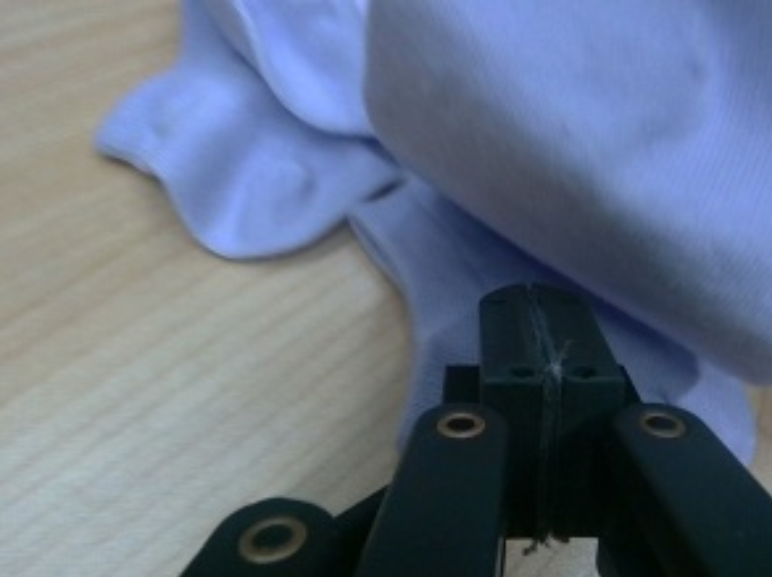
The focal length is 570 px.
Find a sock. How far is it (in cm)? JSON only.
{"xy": [267, 177], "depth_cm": 13.7}
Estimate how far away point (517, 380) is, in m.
0.071
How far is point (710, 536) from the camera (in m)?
0.051
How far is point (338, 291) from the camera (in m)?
0.130
